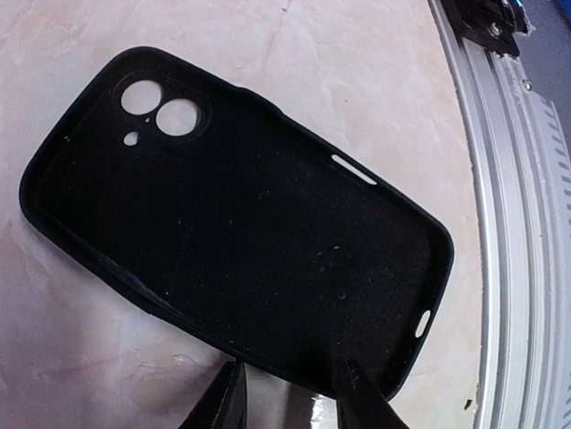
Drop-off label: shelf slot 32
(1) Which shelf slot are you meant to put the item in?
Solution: Slot 32
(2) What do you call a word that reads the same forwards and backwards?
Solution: It's called a palindrome.
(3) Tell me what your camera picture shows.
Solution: A black phone case with its open side facing up lies on a pale marbled surface beside a silvery metal rail, with dark gripper fingers at the bottom edge.
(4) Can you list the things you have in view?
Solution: phone case, gripper fingers, metal rail, tabletop
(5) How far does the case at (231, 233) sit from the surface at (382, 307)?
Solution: The distance of the surface at (382, 307) from the case at (231, 233) is about 62 millimeters.
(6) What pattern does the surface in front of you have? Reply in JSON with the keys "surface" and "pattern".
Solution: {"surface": "tabletop", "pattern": "marbled"}
